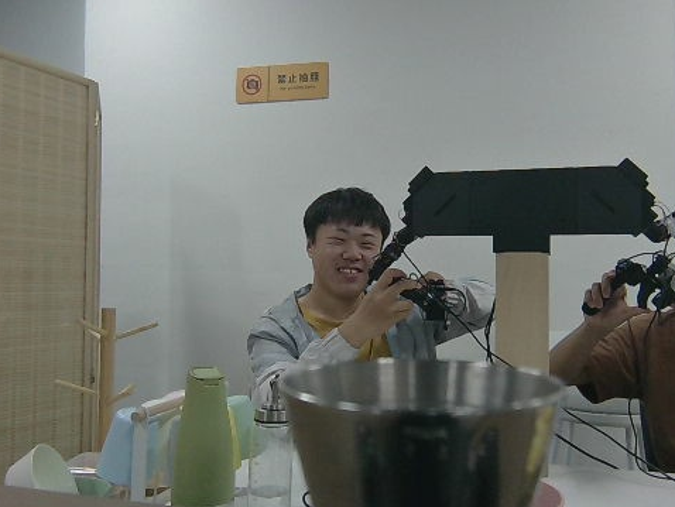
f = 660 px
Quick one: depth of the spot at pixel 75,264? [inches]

77.0

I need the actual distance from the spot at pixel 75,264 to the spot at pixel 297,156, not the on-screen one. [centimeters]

105.4

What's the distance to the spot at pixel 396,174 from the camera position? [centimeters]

259.3

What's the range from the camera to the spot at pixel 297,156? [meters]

2.701

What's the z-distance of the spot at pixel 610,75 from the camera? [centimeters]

240.1

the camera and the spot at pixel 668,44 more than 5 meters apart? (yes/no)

no

